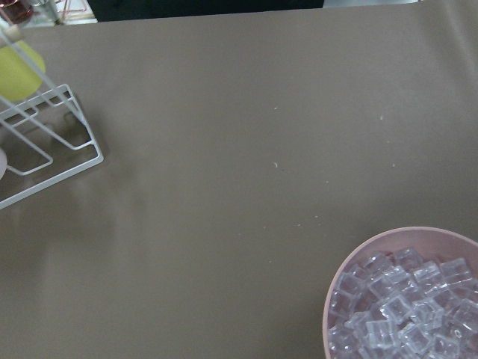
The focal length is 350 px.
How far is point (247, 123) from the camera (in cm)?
48.1
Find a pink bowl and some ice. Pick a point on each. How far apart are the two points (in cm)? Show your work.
Pink bowl: pixel (437, 244), depth ≈ 35.3 cm
Ice: pixel (407, 257), depth ≈ 37.0 cm
Gap across the image ≈ 2.8 cm
Depth gap = 37.0 − 35.3 = 1.7 cm
Straight-line distance = √(gap across the image² + depth gap²) = √(2.8² + 1.7²) = 3.3 cm
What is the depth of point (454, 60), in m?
0.512
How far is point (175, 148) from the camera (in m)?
0.469
